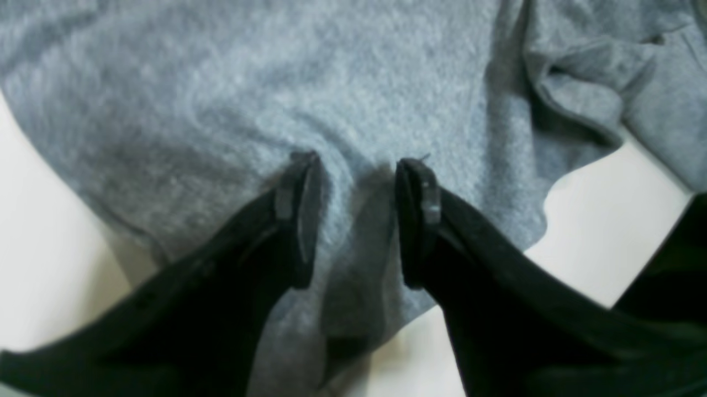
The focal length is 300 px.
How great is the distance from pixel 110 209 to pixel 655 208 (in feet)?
0.942

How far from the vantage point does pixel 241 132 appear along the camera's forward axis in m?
0.104

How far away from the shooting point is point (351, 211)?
11.7 centimetres

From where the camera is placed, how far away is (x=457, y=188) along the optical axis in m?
0.135

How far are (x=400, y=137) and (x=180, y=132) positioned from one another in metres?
0.081

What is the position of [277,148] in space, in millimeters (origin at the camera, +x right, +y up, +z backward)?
(-30, 19, -108)

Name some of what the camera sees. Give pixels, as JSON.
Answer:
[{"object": "cloth", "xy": [221, 83]}]

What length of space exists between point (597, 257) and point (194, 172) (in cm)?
21.5

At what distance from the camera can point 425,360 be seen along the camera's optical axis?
0.449 ft

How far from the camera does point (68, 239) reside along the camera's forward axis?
3.76 inches

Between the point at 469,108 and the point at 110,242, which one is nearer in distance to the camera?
the point at 110,242

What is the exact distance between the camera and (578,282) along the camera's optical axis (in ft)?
0.561

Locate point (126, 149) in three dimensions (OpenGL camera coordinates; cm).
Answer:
(-7.5, 1.7, -9.6)

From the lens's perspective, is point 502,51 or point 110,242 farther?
point 502,51

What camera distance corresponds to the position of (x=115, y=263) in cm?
9.9

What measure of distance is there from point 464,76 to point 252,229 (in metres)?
0.117

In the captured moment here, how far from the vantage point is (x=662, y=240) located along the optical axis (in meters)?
0.193
